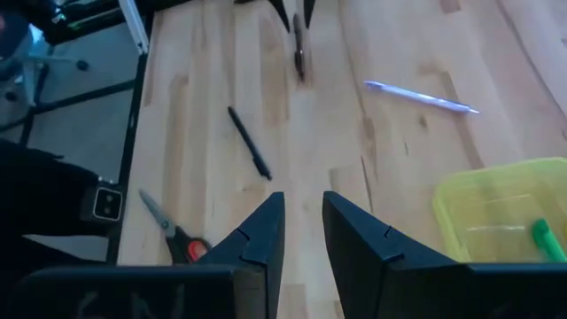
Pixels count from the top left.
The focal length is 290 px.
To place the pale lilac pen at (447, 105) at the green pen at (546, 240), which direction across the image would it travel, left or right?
Right
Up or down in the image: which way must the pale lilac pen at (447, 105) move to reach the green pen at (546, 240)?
Down
